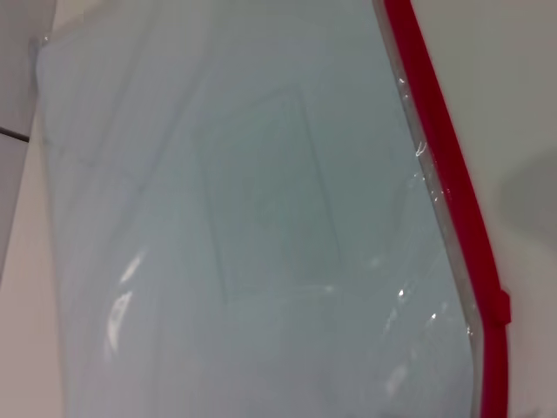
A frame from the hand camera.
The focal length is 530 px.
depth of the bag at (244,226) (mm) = 249
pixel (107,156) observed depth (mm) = 302
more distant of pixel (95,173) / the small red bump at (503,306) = pixel (95,173)
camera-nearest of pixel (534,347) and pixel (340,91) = pixel (534,347)
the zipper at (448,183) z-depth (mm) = 207
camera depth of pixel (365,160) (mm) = 225
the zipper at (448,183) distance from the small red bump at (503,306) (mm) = 50
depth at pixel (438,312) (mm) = 200
